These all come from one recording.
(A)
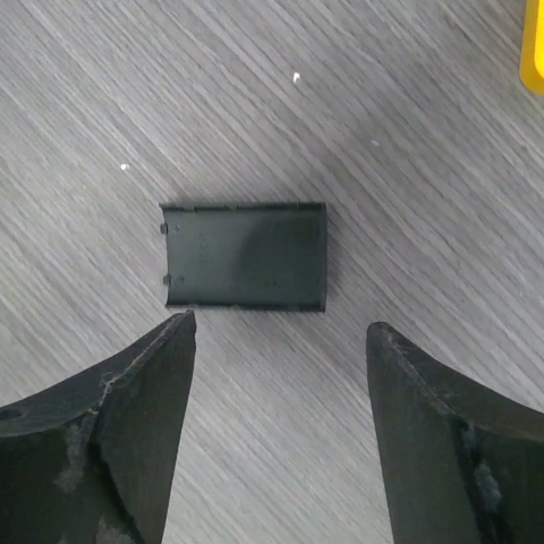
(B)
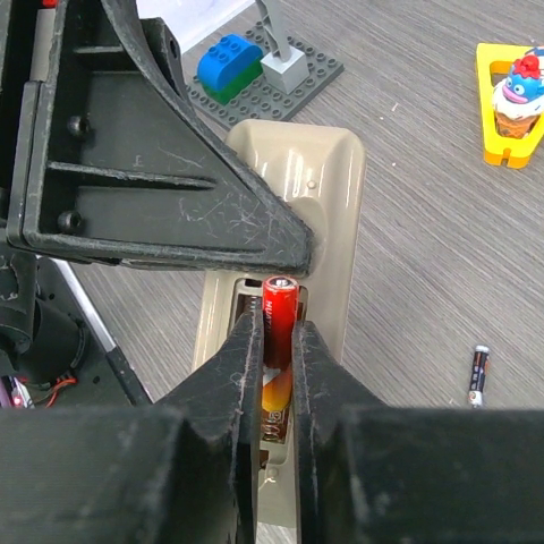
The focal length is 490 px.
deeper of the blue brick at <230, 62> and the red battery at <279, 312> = the blue brick
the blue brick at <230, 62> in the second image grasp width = 0.036 m
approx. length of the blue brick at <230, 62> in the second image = 0.061 m
